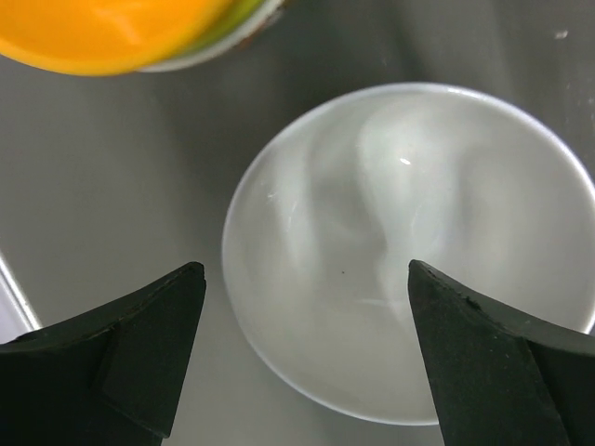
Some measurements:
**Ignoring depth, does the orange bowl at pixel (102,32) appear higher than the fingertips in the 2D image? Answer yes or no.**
yes

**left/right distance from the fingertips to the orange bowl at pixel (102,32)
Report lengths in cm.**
left 5.0 centimeters

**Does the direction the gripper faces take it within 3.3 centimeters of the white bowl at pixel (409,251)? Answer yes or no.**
no

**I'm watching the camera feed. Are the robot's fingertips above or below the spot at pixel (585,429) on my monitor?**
above

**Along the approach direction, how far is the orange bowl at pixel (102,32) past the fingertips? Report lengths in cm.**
1.1 centimeters

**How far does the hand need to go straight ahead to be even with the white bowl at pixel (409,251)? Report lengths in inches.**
0.9 inches

